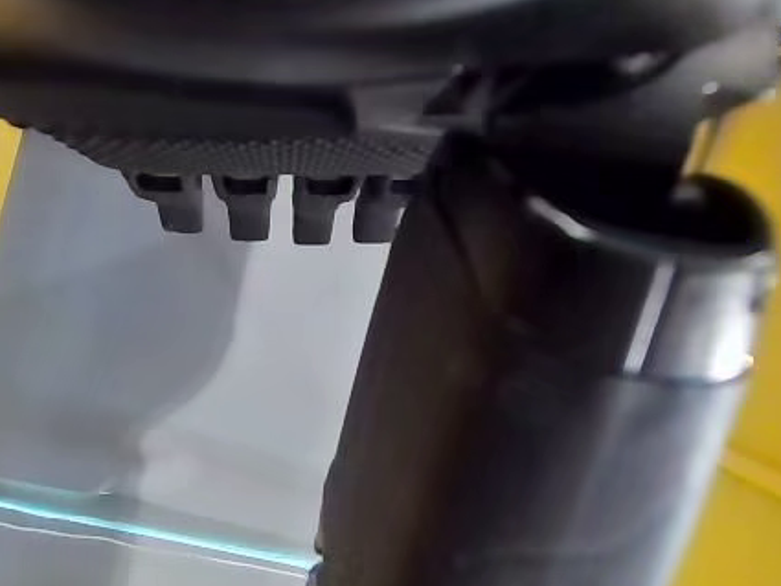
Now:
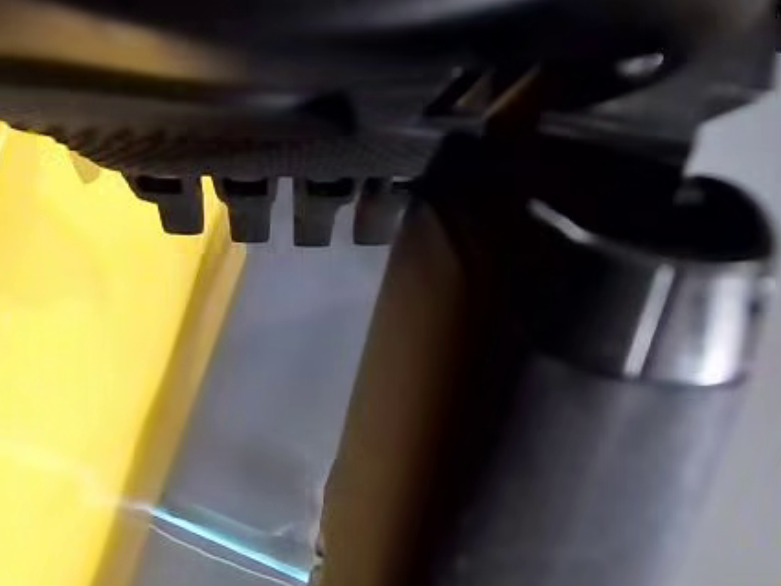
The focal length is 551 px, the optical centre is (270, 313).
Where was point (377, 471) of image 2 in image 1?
on the gripper
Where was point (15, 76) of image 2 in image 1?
on the gripper
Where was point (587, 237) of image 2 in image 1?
on the gripper
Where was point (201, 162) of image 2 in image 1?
on the gripper
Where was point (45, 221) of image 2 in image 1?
out of view
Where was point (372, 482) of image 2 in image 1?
on the gripper
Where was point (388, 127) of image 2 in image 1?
on the gripper
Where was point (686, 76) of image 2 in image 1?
on the gripper
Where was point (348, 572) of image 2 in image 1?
on the gripper
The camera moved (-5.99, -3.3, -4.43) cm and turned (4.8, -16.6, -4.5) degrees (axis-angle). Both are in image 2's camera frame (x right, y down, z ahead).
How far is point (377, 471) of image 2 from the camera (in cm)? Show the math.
Same point in image 1: it moves with the camera, so can't triangulate
Depth ~ 6.0 cm
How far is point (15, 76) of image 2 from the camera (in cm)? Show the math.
Same point in image 1: it moves with the camera, so can't triangulate
Depth ~ 5.5 cm
